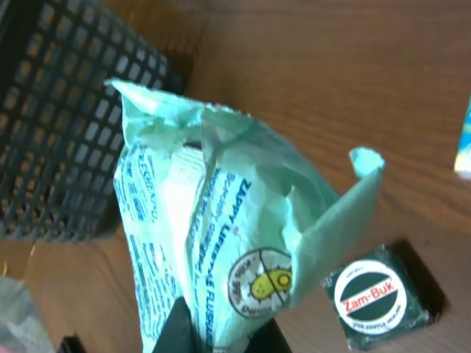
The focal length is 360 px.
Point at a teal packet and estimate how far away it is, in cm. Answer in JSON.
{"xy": [242, 228], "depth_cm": 6.5}
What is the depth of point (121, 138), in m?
0.557
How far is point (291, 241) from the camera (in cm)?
6.6
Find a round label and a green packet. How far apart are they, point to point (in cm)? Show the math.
Round label: pixel (370, 289), depth ≈ 27.9 cm
Green packet: pixel (382, 310), depth ≈ 26.8 cm
Difference in the image plane ≈ 1.4 cm
Depth difference = 27.9 - 26.8 = 1.1 cm
Straight-line distance = √(difference in the image plane² + depth difference²) = √(1.4² + 1.1²) = 1.8 cm
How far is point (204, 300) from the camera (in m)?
0.069
